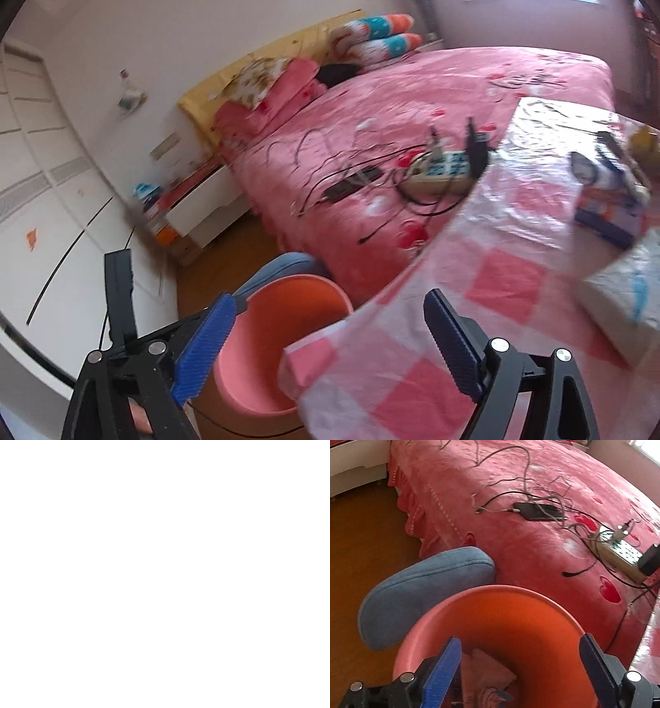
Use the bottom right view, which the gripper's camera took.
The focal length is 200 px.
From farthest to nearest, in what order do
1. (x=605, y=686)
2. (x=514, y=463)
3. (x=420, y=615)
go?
1. (x=514, y=463)
2. (x=420, y=615)
3. (x=605, y=686)

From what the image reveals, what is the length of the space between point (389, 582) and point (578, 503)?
0.567 m

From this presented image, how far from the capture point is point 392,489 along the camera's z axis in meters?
1.170

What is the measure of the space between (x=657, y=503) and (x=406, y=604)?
9.537 feet

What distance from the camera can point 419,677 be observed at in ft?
0.246

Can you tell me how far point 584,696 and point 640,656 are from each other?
8.2 centimetres

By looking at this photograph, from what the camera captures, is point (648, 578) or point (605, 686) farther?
point (648, 578)

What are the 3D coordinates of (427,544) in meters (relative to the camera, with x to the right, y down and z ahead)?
(-0.224, -0.099, 0.607)

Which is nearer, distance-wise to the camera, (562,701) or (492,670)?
(562,701)

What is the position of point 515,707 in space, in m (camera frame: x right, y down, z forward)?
(0.027, 0.217, 0.260)

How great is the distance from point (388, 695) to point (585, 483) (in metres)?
0.926

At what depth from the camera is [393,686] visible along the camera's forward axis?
0.211ft

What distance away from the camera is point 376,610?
22.6 centimetres

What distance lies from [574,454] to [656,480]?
1.561m

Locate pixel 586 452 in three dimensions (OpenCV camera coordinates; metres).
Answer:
(1.289, -1.870, 2.259)

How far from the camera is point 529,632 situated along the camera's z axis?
0.873 feet

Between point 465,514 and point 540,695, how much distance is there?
39.6 cm

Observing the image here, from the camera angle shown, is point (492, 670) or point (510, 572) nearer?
point (492, 670)

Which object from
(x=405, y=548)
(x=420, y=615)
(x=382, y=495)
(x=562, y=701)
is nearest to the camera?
(x=562, y=701)

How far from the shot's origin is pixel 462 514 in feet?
1.435

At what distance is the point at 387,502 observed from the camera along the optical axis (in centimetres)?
107.7

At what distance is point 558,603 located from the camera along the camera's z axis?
1.004 ft

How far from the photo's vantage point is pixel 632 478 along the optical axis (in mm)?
1930
